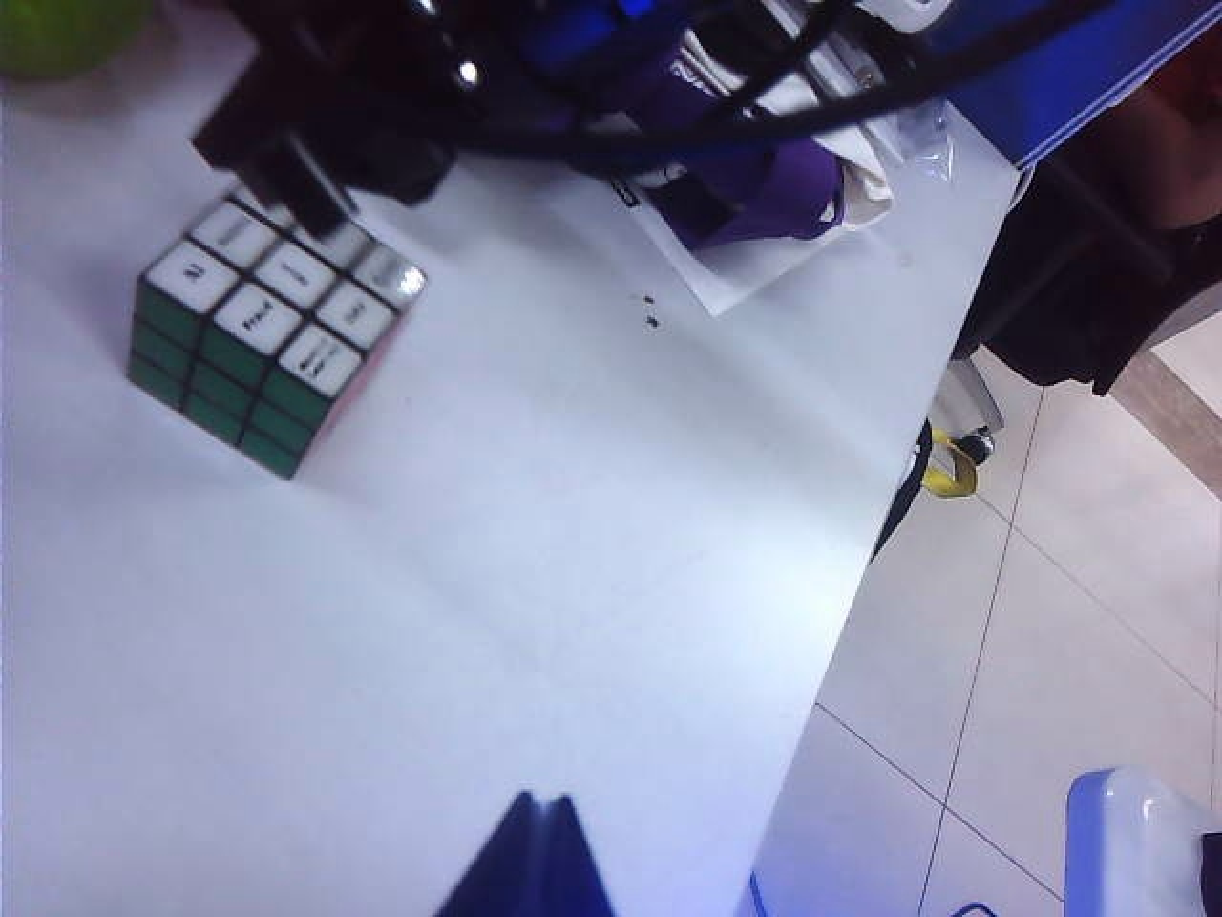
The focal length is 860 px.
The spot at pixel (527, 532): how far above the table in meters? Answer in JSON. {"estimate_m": 0.000}
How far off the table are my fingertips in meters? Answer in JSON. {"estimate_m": 0.178}
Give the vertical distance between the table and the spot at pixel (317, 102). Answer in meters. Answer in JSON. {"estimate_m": 0.096}
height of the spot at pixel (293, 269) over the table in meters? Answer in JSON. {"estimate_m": 0.056}
